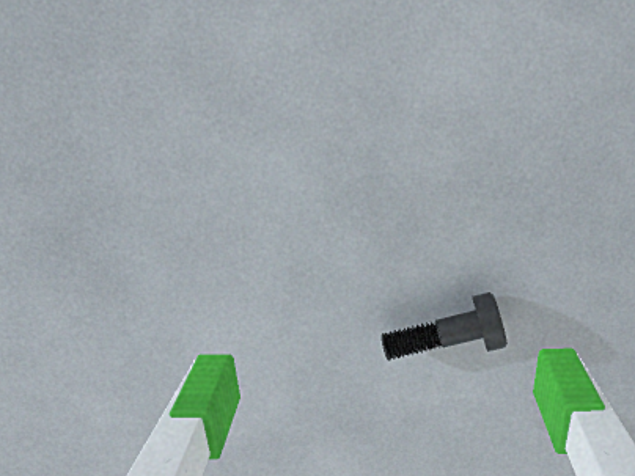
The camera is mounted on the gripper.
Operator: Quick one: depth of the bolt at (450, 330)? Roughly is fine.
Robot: The camera is 133 mm from the bolt at (450, 330).
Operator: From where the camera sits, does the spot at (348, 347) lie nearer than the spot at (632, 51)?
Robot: No
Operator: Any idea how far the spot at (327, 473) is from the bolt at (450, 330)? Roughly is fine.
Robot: It's about 74 mm.
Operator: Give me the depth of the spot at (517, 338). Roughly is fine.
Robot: About 144 mm from the camera.
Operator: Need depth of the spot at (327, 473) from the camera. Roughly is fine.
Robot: Somewhere near 173 mm.
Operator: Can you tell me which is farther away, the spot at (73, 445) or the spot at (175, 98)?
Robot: That's the spot at (73, 445).
